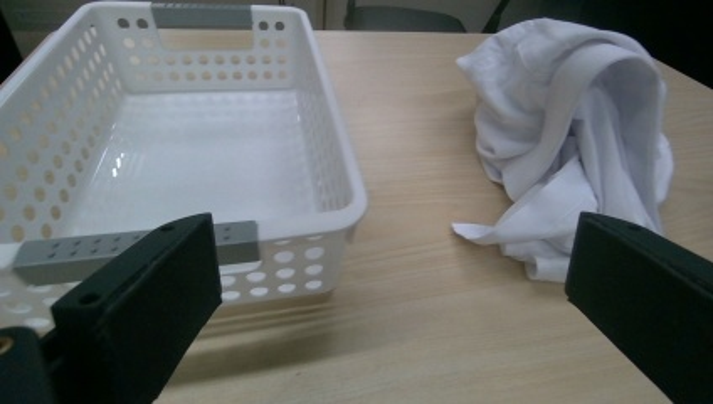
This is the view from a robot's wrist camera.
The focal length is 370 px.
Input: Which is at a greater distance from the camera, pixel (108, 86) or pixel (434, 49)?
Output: pixel (434, 49)
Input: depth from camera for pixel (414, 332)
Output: roughly 0.197 metres
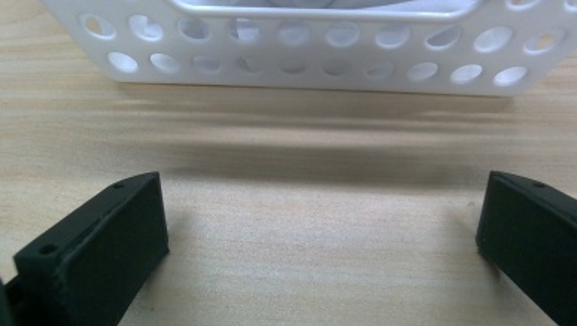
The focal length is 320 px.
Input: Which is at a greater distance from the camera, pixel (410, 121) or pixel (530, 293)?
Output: pixel (410, 121)
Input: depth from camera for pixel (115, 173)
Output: roughly 0.106 metres
